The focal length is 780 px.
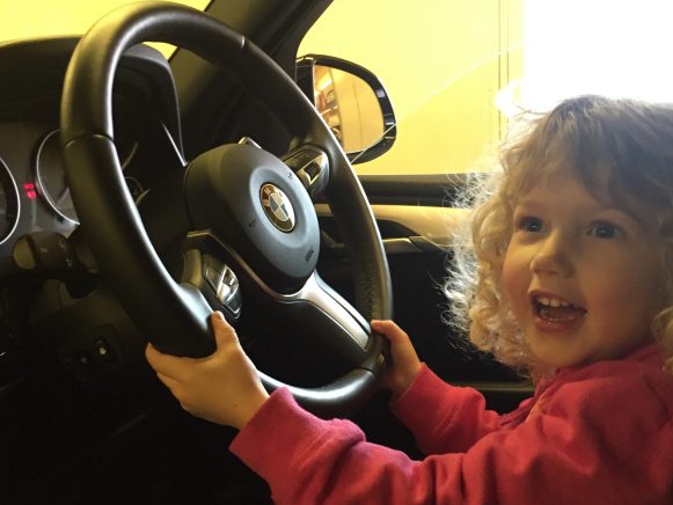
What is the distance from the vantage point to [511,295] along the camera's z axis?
0.78 meters

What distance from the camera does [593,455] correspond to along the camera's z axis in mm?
603

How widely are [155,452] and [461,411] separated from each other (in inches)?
18.7

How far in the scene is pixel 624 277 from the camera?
685 mm

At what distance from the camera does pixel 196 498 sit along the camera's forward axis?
4.05 ft

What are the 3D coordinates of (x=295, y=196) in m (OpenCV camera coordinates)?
(-0.04, -0.06, 0.85)

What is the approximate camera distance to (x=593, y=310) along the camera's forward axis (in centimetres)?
69

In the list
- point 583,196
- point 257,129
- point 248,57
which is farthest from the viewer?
point 257,129

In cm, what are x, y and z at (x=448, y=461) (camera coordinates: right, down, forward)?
(10, 18, 67)

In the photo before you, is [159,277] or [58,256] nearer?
[159,277]

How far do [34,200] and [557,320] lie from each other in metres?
0.61

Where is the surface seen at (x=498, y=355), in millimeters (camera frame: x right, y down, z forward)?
(205, 130, 980)

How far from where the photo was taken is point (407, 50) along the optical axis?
2788mm

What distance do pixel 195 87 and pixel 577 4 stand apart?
1.98m

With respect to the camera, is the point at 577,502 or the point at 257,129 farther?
the point at 257,129

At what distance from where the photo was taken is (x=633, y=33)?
2.46 m

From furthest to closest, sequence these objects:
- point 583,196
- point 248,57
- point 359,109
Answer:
point 359,109, point 248,57, point 583,196

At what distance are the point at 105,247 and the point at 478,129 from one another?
2126mm

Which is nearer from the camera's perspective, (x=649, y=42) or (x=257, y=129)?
(x=257, y=129)

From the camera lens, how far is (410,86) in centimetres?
284

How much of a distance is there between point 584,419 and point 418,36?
233 cm

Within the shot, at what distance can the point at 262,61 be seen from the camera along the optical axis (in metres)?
0.90

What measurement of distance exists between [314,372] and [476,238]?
0.41 metres
